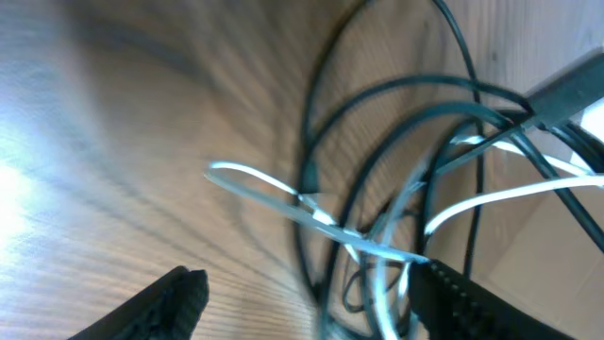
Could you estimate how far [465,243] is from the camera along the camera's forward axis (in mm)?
561

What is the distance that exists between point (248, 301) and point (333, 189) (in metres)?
0.11

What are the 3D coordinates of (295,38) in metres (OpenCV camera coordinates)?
(-0.004, -0.072, 0.166)

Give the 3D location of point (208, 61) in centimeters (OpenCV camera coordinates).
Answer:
(-4.5, -5.1, 14.4)

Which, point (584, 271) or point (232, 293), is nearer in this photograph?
point (232, 293)

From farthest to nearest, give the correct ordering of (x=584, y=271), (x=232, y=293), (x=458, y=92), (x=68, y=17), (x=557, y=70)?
1. (x=584, y=271)
2. (x=557, y=70)
3. (x=458, y=92)
4. (x=232, y=293)
5. (x=68, y=17)

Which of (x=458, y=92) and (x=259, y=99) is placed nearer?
(x=259, y=99)

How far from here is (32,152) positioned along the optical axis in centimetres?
12.0

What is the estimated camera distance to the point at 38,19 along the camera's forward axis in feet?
0.34

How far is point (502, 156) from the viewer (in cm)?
46.6

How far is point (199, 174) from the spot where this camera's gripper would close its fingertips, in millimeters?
98

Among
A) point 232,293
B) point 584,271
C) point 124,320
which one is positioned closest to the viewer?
point 124,320

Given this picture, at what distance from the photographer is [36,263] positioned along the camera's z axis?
0.14m

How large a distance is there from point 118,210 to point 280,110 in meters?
0.10

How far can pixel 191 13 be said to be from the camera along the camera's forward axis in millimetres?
130

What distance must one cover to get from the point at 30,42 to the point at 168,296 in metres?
0.10

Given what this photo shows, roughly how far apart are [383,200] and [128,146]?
0.763ft

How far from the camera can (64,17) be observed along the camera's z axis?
0.11 meters

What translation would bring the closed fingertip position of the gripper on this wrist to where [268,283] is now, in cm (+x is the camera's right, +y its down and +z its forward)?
(-2.9, 6.0, 15.8)

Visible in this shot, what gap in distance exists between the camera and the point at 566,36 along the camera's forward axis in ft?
1.32

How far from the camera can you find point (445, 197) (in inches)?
15.78

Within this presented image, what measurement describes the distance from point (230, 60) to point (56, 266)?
0.425 ft

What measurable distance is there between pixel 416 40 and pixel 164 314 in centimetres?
23.4

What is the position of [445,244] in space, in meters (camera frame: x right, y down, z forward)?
(0.229, 0.118, 0.493)

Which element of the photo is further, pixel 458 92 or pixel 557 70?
pixel 557 70

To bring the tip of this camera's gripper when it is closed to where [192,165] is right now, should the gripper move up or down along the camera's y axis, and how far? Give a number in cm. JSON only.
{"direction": "up", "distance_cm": 3.6}

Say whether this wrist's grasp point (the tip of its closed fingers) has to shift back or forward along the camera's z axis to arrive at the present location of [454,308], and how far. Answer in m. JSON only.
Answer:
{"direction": "back", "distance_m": 0.028}
